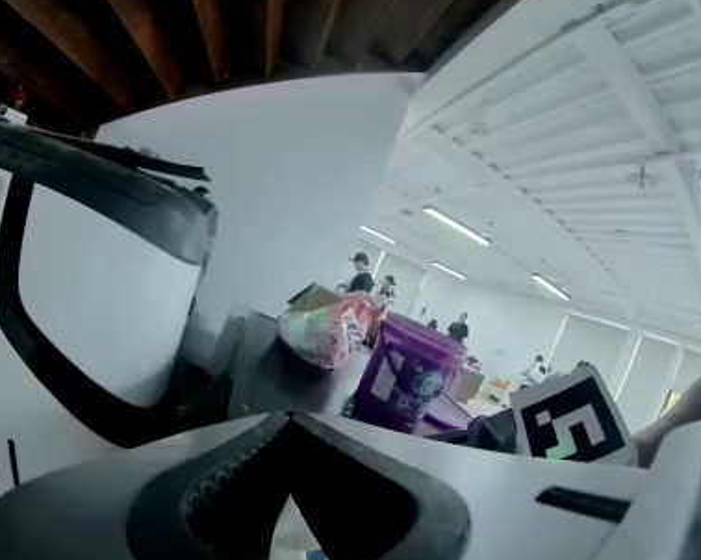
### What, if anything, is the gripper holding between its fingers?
The gripper does not appear to be holding anything.

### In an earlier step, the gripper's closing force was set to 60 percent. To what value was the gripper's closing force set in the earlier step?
The gripper's closing force was set to 60 percent.

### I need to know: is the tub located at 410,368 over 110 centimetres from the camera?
no

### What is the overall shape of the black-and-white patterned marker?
Roughly square.

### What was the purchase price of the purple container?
The photo cannot tell.

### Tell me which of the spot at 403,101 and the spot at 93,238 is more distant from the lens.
the spot at 403,101

